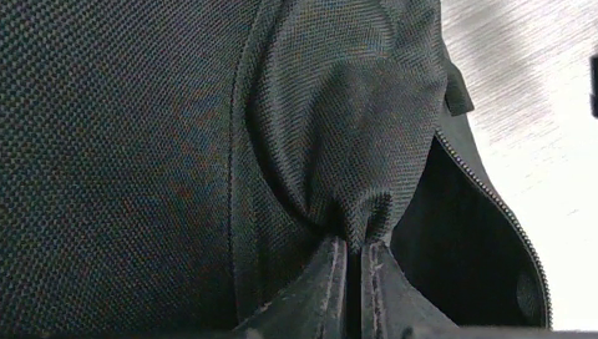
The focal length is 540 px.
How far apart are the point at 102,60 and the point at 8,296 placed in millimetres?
47

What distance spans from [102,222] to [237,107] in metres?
0.05

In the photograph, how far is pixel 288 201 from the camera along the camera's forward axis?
5.88 inches

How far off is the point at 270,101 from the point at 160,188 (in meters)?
0.04

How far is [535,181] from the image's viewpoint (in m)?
0.31

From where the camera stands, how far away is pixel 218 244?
0.14 meters

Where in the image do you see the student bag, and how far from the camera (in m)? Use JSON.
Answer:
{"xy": [82, 67], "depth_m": 0.108}

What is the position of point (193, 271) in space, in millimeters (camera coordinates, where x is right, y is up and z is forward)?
(-25, -25, 135)

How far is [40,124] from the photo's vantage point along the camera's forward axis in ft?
0.34

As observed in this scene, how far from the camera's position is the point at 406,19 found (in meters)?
0.17

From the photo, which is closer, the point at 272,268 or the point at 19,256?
the point at 19,256

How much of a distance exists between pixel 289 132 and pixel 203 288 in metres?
0.05

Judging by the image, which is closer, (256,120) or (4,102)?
(4,102)

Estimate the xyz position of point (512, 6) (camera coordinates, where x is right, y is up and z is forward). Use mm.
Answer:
(131, 100, 318)

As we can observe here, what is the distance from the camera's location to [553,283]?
309mm

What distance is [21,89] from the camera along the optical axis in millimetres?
99

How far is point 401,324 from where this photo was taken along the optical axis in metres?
0.08

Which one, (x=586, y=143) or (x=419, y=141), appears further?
(x=586, y=143)
